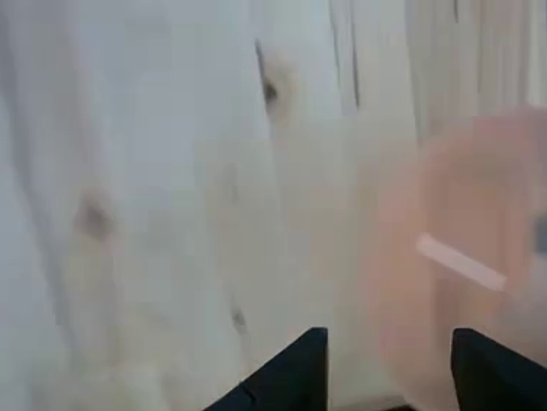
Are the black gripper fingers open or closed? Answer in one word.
Open

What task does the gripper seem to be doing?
Moving near a rounded pinkish object

How far to the side of the end effector does the bowl at pixel 507,269 lie?
Right 4.7 inches.

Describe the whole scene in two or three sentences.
A blurry view looks down on a pale wooden surface with visible grain and dark knots. On the right is a rounded pinkish-orange object with a short white strip visible against it. Two black gripper fingers stick up from the bottom edge.

